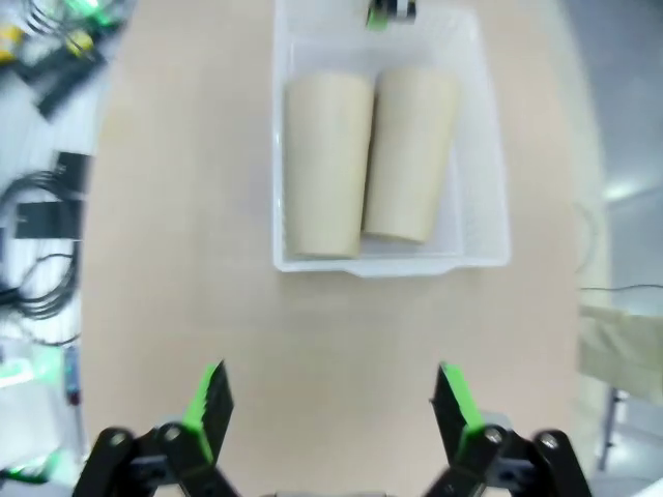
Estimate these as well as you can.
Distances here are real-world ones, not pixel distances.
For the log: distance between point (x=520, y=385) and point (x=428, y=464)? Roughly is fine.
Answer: 14 centimetres
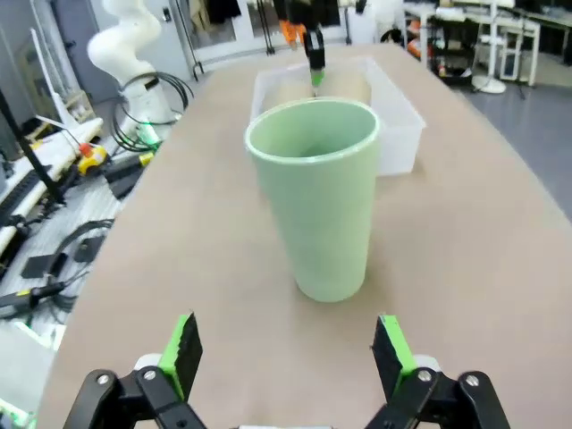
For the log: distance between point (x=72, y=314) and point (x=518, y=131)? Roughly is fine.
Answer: 262 centimetres
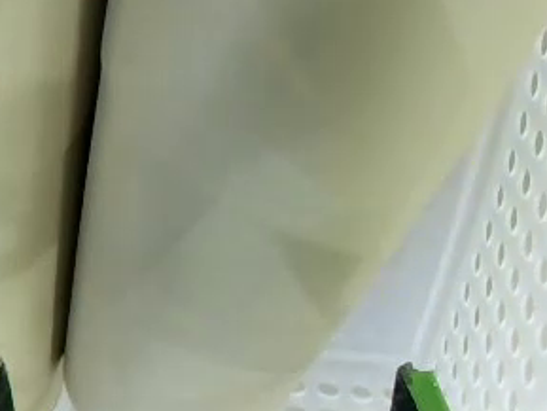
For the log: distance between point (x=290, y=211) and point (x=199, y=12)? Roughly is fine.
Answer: 4 centimetres
